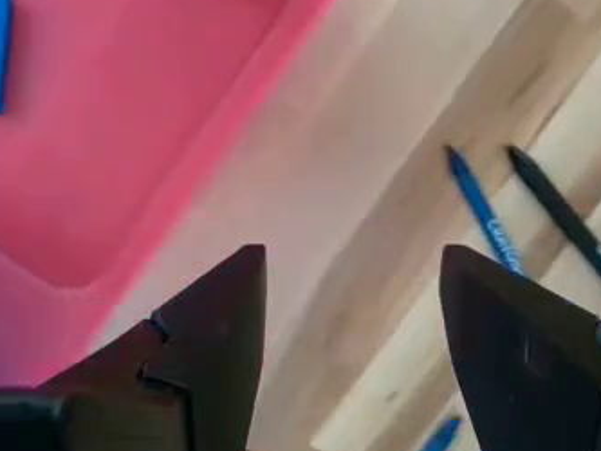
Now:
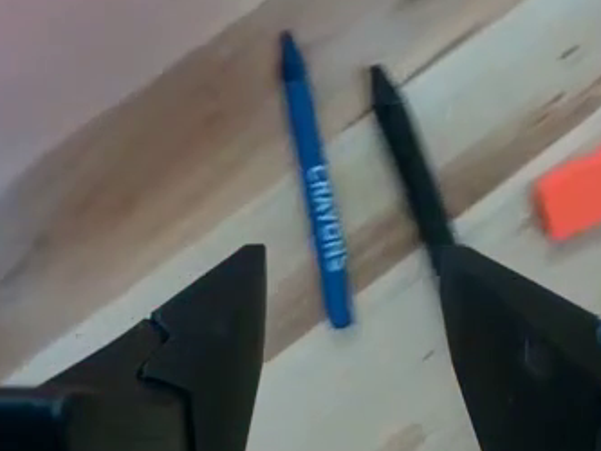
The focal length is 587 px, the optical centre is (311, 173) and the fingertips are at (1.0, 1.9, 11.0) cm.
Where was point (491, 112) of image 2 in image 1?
[590, 144]
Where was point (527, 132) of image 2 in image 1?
out of view
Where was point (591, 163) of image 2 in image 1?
out of view
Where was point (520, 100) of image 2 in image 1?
out of view
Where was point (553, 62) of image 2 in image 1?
out of view
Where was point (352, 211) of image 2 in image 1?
[519, 238]
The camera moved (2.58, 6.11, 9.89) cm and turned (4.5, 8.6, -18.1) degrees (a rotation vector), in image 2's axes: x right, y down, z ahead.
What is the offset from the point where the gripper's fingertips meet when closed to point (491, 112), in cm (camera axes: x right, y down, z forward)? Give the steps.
Match in image 1: (590, 144)
Lens distortion: small
With the camera's turn undone = (590, 144) rotated by (-4.5, -8.6, 18.1) degrees = (479, 260)
Disparity in y = 260 - 112 = 148 px
Pixels from centre = 260 - 173 = 87 px
Depth = (focal length × move down - pixels from centre × move ahead) / disparity = (587 × 6.11 - 87 × 9.89) / 148 = (3586.57 - 860.43) / 148 = 2726.14 / 148 = 18.4 cm
Right of the camera = (x - centre x) × depth / focal length = (491 - 311) × 18.4 / 587 = 5.6 cm
Down from the camera = (y - centre y) × depth / focal length = (112 - 173) × 18.4 / 587 = -1.9 cm
Offset = (right, down, depth) - fingertips = (5.6, -1.9, 18.4) - (1.0, 1.9, 11.0) = (4.6, -3.8, 7.4) cm
Between the fingers? no
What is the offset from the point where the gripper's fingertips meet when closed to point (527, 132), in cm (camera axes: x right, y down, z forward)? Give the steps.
Match in image 1: out of view, so can't triangulate
Depth ≈ 18.7 cm
Right of the camera = (x - centre x) × depth / focal length = (527 - 311) × 18.7 / 587 = 6.9 cm
Down from the camera = (y - centre y) × depth / focal length = (132 - 173) × 18.7 / 587 = -1.3 cm
Offset = (right, down, depth) - fingertips = (6.9, -1.3, 18.7) - (1.0, 1.9, 11.0) = (5.9, -3.2, 7.7) cm
Between the fingers? no
